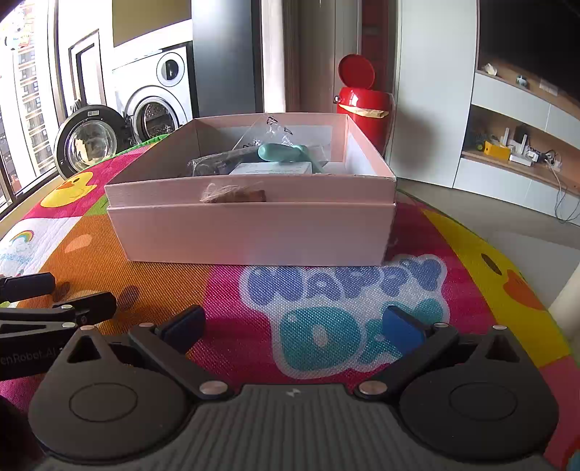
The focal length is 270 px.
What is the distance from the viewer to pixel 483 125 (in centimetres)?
139.6

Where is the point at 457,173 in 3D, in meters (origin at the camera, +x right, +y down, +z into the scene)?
(1.010, -0.440, 1.406)

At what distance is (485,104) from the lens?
1.098 metres

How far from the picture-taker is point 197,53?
97.1cm

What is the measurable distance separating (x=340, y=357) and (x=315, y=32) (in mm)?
1397

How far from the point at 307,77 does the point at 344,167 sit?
44.20 inches

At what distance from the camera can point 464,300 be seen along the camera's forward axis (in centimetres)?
15.4

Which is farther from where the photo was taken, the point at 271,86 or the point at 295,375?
the point at 271,86

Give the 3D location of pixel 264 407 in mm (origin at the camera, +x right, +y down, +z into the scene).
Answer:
(-7, 35, 51)

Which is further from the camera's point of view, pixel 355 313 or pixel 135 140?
pixel 135 140

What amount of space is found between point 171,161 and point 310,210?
7.16 inches

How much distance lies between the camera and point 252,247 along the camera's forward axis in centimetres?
18.0

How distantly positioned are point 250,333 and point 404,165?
161.6cm

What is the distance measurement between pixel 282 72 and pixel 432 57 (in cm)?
84.5

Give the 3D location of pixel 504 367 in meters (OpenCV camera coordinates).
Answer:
(0.057, 0.033, 0.051)

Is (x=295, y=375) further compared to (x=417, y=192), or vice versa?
(x=417, y=192)

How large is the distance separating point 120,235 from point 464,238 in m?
0.306

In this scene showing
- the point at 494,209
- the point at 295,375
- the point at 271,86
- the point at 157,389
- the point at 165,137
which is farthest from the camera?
the point at 494,209

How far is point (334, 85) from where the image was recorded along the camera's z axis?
3.819ft

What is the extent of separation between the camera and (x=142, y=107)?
3.978ft

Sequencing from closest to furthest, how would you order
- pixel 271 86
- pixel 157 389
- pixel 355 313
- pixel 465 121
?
pixel 157 389 < pixel 355 313 < pixel 271 86 < pixel 465 121

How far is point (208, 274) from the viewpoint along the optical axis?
0.185 m

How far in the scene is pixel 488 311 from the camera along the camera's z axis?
14.7 cm
